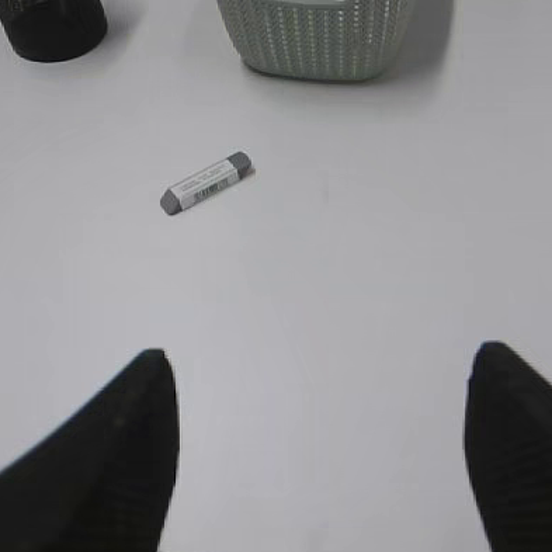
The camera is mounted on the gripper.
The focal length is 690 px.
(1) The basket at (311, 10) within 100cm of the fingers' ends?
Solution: yep
